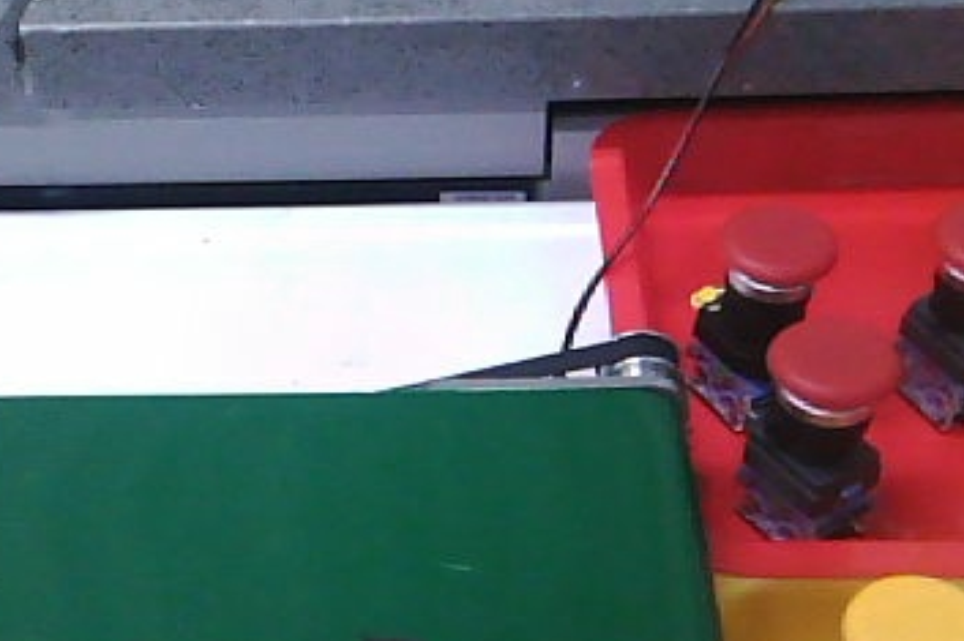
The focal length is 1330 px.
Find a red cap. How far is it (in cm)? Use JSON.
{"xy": [779, 244], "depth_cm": 44.0}
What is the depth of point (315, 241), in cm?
59.1
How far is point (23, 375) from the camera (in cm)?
54.0
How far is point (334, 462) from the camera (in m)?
0.398
